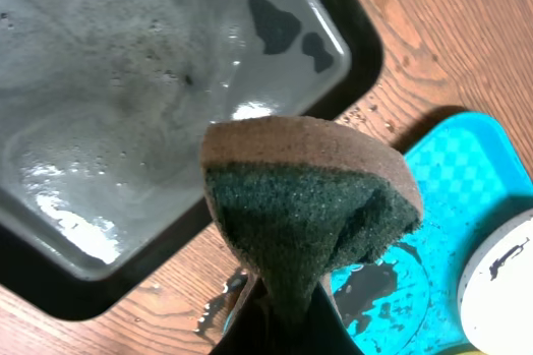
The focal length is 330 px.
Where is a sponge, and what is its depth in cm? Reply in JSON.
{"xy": [312, 197], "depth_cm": 6.9}
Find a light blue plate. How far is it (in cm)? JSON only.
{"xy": [475, 185], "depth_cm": 30.4}
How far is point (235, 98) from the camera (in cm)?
22.8
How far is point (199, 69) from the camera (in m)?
0.218
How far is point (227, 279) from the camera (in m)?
0.275
